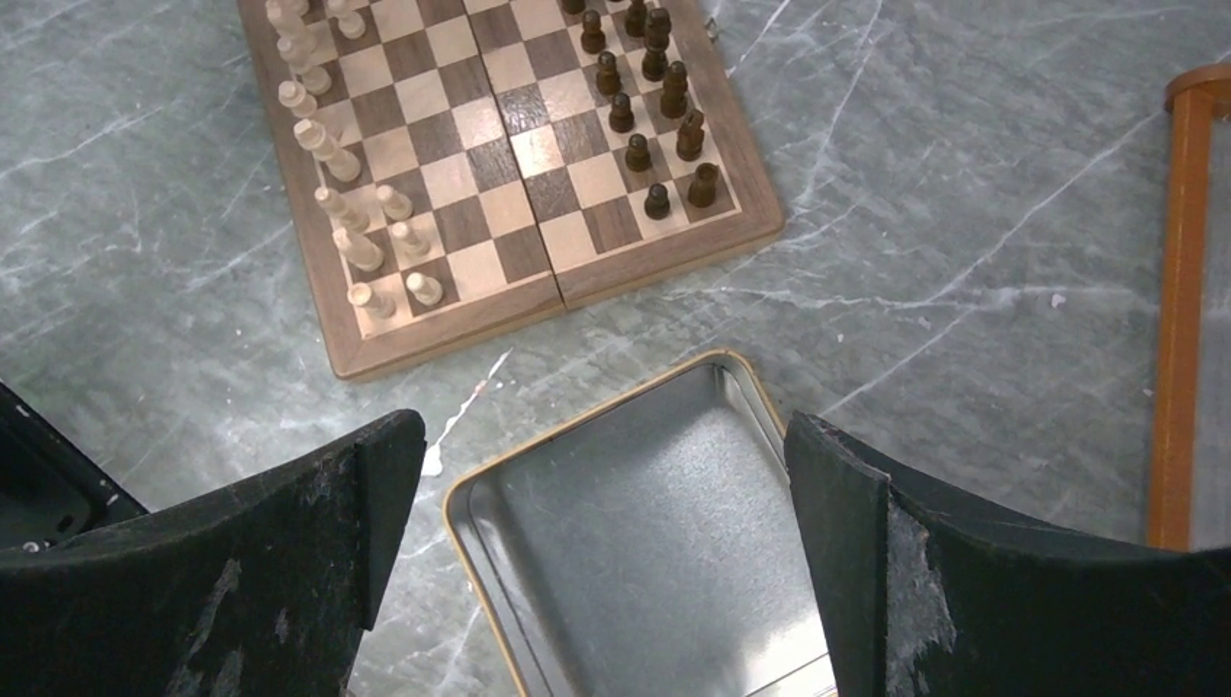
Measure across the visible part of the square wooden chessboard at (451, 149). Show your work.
True span ≈ 28.7 cm
Edge pixels: (286, 193), (725, 77)
Span in pixels = √((725 − 286)² + (193 − 77)²) = 454 px
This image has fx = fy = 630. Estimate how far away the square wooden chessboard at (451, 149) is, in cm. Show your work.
Distance = focal length × true span / span in pixels = 630 × 28.7 / 454 = 39.8 cm
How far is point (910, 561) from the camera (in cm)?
8.2
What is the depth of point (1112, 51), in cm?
42.4
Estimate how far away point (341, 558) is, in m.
0.107
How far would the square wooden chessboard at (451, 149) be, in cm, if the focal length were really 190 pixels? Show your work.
Distance = focal length × true span / span in pixels = 190 × 28.7 / 454 = 12.0 cm
